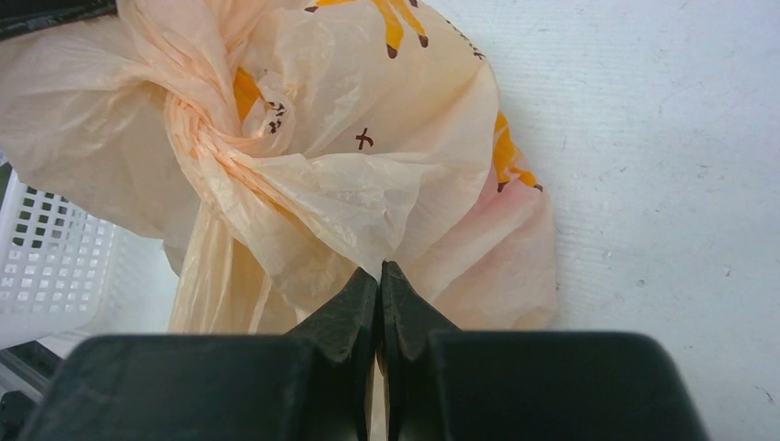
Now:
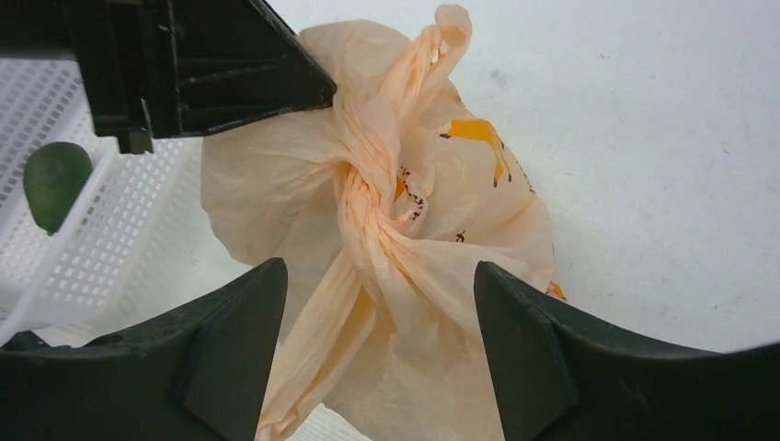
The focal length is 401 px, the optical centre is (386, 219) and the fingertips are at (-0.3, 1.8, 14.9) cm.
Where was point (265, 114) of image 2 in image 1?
[3, 31]
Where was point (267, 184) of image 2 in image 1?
[56, 133]
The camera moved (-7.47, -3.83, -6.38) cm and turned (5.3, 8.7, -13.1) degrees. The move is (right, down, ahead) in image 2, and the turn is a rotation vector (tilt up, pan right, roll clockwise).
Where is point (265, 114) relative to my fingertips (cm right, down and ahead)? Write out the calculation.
In image 1: (3, 31)
Lens distortion: too large to triangulate
Depth by eye ≈ 17.8 cm
Right of the camera = (x - centre x) × depth / focal length = (265 - 386) × 17.8 / 401 = -5.4 cm
Down from the camera = (y - centre y) × depth / focal length = (114 - 219) × 17.8 / 401 = -4.7 cm
Offset = (right, down, depth) - fingertips = (-5.4, -4.7, 17.8) - (-0.3, 1.8, 14.9) = (-5.1, -6.5, 2.9) cm
Would the fingertips close on that exact spot? no
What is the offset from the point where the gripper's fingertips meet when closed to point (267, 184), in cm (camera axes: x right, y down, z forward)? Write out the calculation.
In image 1: (56, 133)
Lens distortion: small
Without the rotation = (56, 133) rotated by (-5.3, -8.7, 13.1) degrees = (-21, 73)
Parallax in x = -21 - 267 = -288 px
Pixels from centre = -21 - 386 = -407 px
Depth = (focal length × move right - pixels from centre × move ahead) / parallax = (401 × (-7.47) - (-407) × (-6.38)) / (-288) = (-2995.47 - 2596.66) / (-288) = -5592.13 / (-288) = 19.4 cm
Right of the camera = (x - centre x) × depth / focal length = (267 - 386) × 19.4 / 401 = -5.8 cm
Down from the camera = (y - centre y) × depth / focal length = (184 - 219) × 19.4 / 401 = -1.7 cm
Offset = (right, down, depth) - fingertips = (-5.8, -1.7, 19.4) - (-0.3, 1.8, 14.9) = (-5.5, -3.5, 4.5) cm
Would the fingertips close on that exact spot? no
